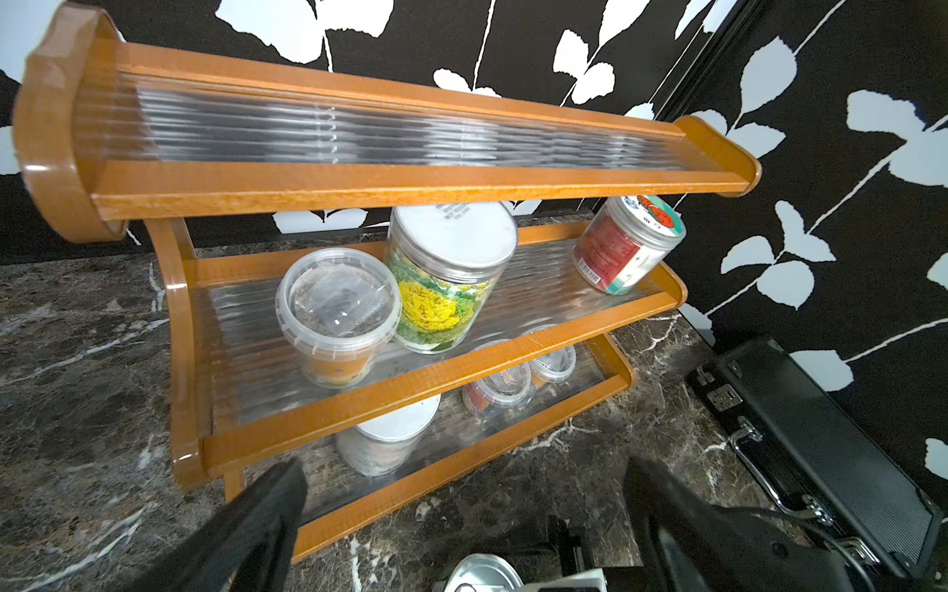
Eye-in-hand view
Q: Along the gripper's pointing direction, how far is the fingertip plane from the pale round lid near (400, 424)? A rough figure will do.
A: Approximately 12 cm.
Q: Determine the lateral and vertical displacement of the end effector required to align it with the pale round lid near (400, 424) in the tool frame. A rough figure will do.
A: Left by 5 cm / down by 12 cm.
